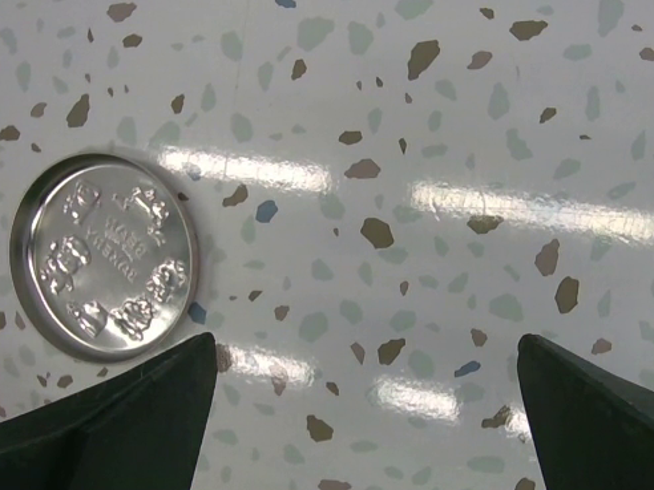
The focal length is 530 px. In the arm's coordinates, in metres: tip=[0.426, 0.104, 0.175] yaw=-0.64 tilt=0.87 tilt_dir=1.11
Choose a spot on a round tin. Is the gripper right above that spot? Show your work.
Round tin: at (101, 250)
Going straight down, the gripper lands at: (427, 307)
Offset right in the image ≈ -0.218 m
Offset up in the image ≈ 0.036 m
Image right, in the arm's axes = (cos(yaw), sin(yaw)) = (cos(-0.64), sin(-0.64)) = (0.802, -0.597)
Image up, in the arm's axes = (-sin(yaw), cos(yaw)) = (0.597, 0.802)
Move = offset right · image right + offset up · image up = -0.218 · (0.802, -0.597) + 0.036 · (0.597, 0.802) = (-0.153, 0.159) m
Goal = tip + move = (0.426, 0.104) + (-0.153, 0.159) = (0.273, 0.263) m
Length of the move = √((-0.153)² + 0.159²) = 0.221 m
Lined up (within 0.02 m)? 0.221 ≥ 0.02, so no
